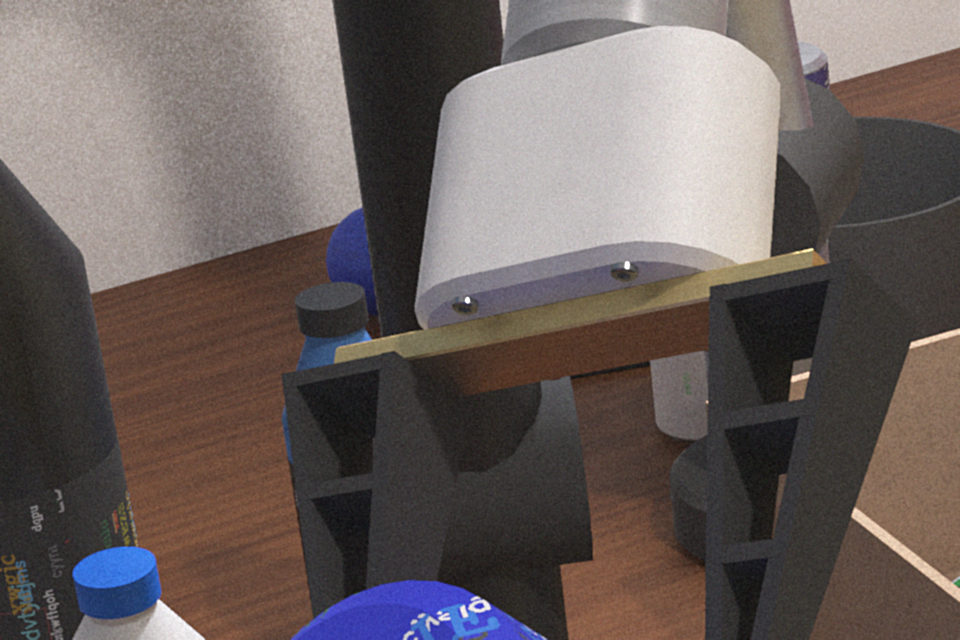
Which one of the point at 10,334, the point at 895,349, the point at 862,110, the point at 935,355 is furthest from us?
the point at 862,110

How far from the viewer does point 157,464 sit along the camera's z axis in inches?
54.06

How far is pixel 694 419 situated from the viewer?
1311 millimetres

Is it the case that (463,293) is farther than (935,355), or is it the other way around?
(935,355)

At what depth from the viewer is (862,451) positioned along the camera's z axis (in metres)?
0.43

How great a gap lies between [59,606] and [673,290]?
24.30 inches

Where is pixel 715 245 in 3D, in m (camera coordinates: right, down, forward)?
(0.041, -0.013, 0.447)

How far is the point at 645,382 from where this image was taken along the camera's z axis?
1.40 metres

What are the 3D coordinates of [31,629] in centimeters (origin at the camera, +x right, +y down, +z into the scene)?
(-17.9, 12.3, 102.1)

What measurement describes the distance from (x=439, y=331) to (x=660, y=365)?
0.84 m

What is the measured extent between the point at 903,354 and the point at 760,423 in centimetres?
3.2

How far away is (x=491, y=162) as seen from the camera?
0.47m

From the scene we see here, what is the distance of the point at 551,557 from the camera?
869 mm

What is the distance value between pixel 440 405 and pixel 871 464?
670 mm

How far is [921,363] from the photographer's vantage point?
3.677 feet

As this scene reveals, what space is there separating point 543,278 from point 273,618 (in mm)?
771

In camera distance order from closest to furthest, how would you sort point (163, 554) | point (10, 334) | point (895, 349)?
point (895, 349) → point (10, 334) → point (163, 554)

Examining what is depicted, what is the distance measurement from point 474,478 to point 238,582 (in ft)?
1.36

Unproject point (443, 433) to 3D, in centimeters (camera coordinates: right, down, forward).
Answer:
(-0.7, 2.1, 48.4)

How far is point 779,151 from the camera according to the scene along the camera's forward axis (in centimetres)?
110.7

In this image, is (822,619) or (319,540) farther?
(822,619)

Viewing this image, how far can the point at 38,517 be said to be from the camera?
100.4cm

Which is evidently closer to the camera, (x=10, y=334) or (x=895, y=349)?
(x=895, y=349)
